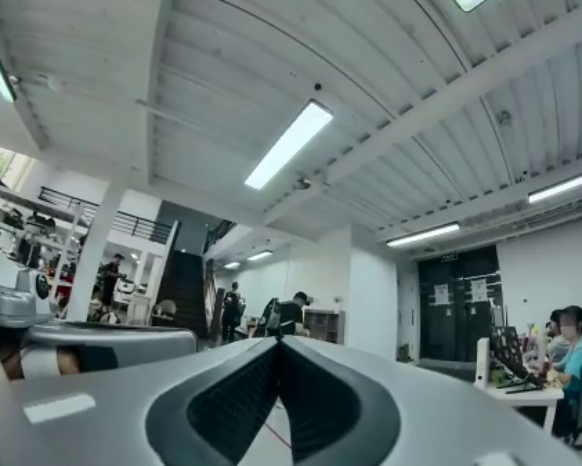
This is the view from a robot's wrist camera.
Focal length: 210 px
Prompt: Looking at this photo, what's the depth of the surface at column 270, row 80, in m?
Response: 1.572 metres

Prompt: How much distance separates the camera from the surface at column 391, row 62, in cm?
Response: 129.6 centimetres

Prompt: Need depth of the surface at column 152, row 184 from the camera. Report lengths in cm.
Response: 298.7 centimetres

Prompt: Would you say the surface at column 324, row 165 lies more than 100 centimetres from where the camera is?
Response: yes

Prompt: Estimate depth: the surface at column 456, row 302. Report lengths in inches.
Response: 156.6 inches

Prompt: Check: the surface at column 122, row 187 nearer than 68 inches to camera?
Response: no

